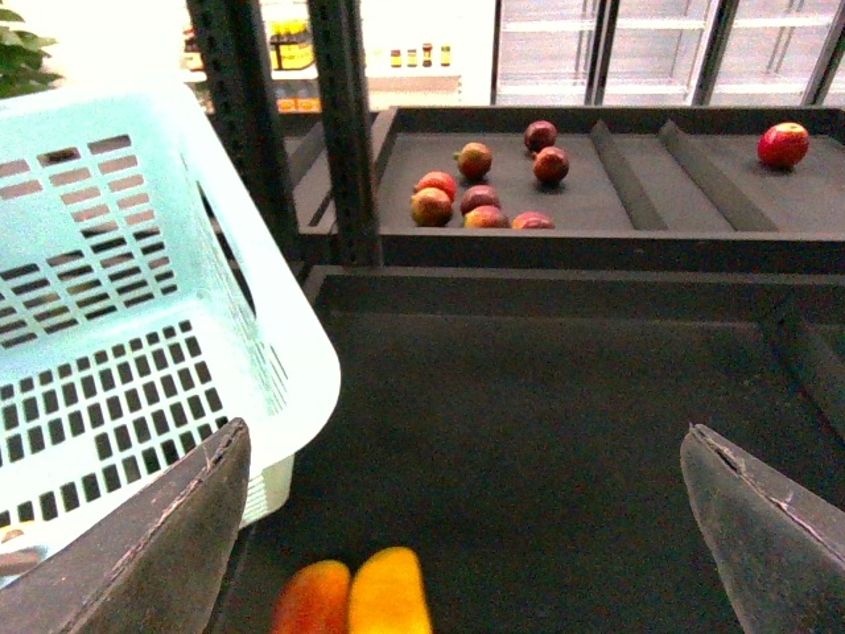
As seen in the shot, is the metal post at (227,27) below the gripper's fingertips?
no
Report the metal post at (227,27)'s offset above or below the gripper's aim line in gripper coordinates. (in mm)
66 millimeters up
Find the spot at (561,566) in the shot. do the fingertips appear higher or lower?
higher
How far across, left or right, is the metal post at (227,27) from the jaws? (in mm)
161 millimeters to the left
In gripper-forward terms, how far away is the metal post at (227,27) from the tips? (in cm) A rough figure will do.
about 39 centimeters
